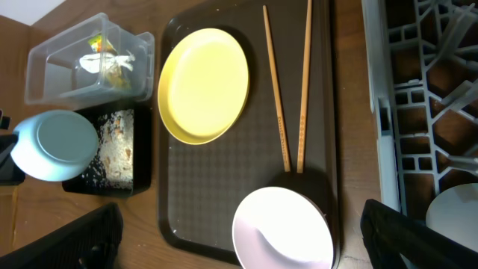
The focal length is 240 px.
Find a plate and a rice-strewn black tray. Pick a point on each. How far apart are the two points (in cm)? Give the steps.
Plate: at (203, 88), depth: about 39.9 cm
Rice-strewn black tray: at (82, 184), depth: about 58.0 cm
Offset in the image plane: about 37.3 cm
Depth offset = 58.0 - 39.9 = 18.1 cm
Distance = sqrt(offset in the image plane^2 + depth offset^2) = sqrt(37.3^2 + 18.1^2) = 41.5 cm
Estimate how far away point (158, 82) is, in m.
0.465
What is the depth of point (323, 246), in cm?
26.1
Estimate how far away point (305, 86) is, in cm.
30.9
